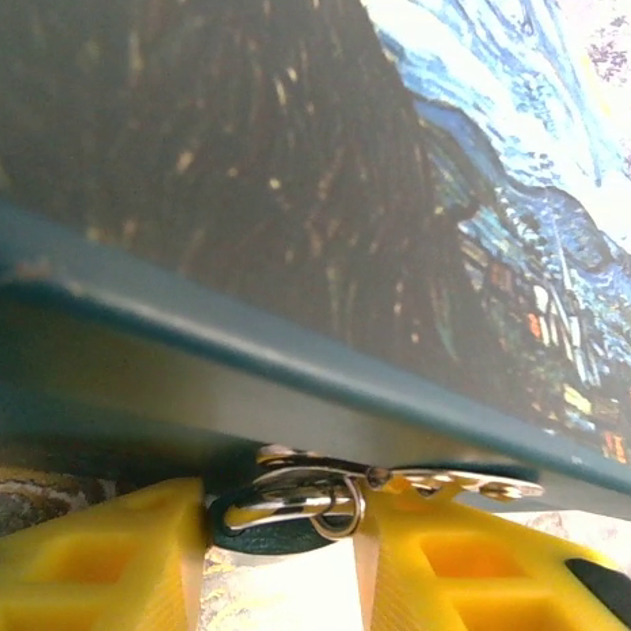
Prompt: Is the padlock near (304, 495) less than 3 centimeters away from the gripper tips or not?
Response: yes

